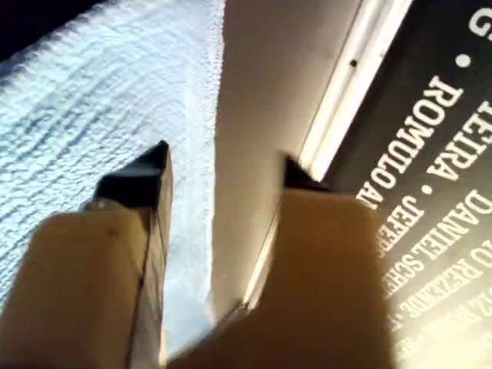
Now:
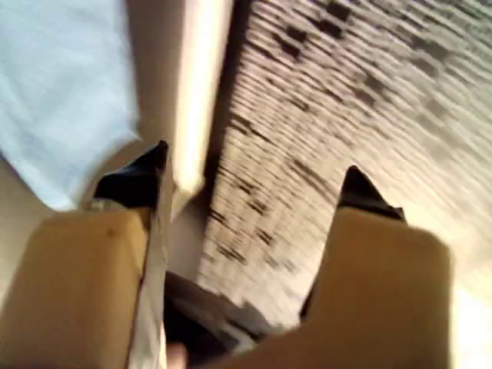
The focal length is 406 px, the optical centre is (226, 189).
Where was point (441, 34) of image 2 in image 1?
out of view
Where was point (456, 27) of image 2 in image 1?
out of view
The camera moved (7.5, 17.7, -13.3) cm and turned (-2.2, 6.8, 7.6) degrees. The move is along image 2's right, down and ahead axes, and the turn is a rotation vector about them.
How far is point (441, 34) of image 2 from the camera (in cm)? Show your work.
Same point in image 1: out of view, so can't triangulate
Estimated depth ≈ 47.1 cm
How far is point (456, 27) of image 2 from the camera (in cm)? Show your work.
Same point in image 1: out of view, so can't triangulate
Estimated depth ≈ 45.7 cm
